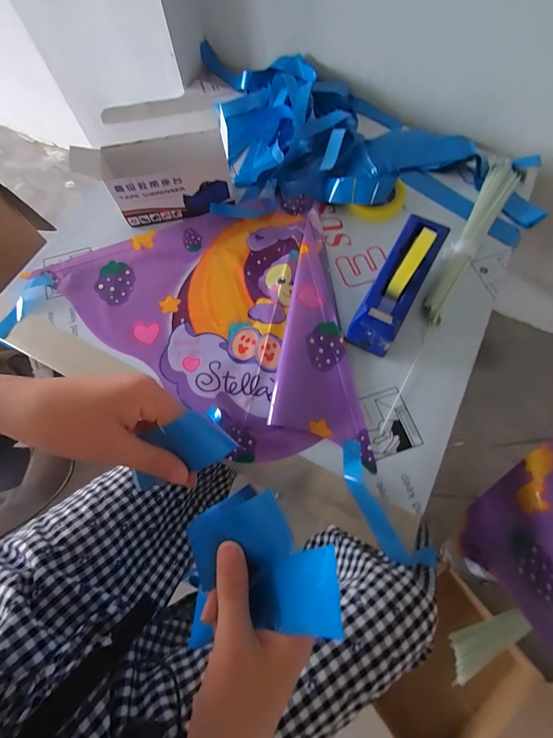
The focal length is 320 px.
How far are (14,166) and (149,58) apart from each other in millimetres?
746

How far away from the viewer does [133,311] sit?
0.560 m

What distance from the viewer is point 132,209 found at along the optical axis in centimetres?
58.0

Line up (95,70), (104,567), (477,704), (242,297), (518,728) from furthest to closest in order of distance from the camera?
(95,70)
(518,728)
(477,704)
(242,297)
(104,567)

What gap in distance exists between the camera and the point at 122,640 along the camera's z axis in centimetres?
35.2

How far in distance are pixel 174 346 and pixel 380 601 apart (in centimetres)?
45.3

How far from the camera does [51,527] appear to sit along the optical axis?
0.404 meters

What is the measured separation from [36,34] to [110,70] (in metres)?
0.254

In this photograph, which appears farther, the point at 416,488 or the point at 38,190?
the point at 38,190

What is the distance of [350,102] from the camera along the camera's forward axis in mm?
708

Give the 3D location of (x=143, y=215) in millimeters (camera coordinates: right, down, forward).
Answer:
(-249, -289, 596)

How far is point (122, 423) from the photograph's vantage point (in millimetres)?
214

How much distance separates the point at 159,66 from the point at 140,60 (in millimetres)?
75

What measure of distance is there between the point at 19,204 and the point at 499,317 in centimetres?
158.6

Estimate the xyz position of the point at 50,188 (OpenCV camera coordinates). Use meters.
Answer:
(-0.955, -0.760, 1.336)

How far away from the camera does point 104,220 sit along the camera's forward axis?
1.346m

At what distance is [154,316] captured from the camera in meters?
0.554

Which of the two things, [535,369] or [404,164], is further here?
[535,369]

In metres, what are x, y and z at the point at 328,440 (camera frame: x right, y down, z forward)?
(0.076, 0.105, 0.467)

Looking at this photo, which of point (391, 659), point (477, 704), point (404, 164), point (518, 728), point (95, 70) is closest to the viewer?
point (391, 659)

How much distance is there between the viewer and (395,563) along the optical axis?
1.365 feet

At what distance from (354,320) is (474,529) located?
0.494 metres

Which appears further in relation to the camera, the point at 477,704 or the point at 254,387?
the point at 477,704
